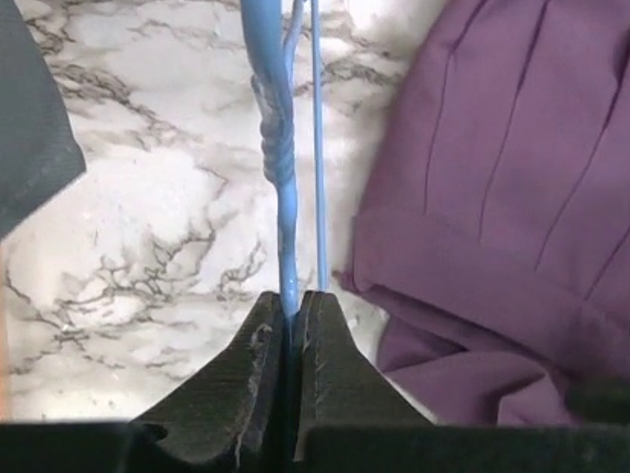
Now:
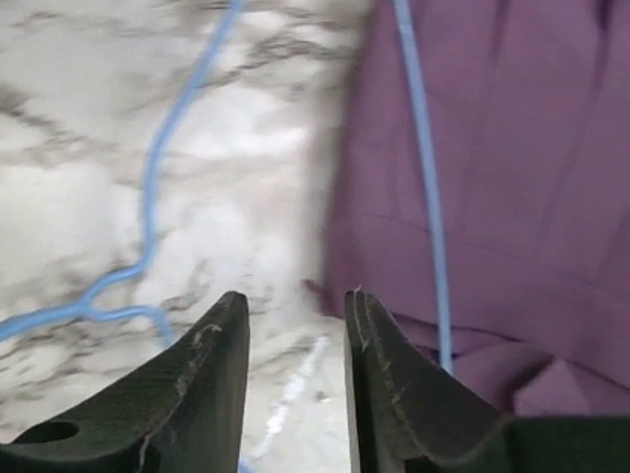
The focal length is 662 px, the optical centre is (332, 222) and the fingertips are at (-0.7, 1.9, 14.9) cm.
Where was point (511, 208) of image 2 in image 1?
[519, 223]
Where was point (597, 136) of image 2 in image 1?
[601, 171]
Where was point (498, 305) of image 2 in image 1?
[499, 306]
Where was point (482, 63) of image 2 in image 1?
[510, 96]
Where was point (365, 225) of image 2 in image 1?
[396, 225]
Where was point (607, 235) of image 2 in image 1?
[600, 258]
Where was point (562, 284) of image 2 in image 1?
[556, 295]
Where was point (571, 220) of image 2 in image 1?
[570, 240]
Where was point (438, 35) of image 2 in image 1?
[471, 69]
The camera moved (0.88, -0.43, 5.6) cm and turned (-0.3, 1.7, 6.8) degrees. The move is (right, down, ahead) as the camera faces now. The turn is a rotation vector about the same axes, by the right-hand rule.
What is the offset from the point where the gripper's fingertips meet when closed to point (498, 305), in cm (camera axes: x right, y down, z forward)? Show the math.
Same point in image 1: (499, 306)
Lens distortion: small, but the parallax is too slight for a reliable depth
Depth ≈ 31.0 cm
Right of the camera = (x - centre x) × depth / focal length = (498 - 332) × 31.0 / 662 = 7.8 cm
Down from the camera = (y - centre y) × depth / focal length = (305 - 222) × 31.0 / 662 = 3.9 cm
From the fingertips = (right, down, depth) - fingertips = (7.8, 3.9, 31.0) - (-0.7, 1.9, 14.9) = (8.5, 2.0, 16.1) cm
Between the fingers? no
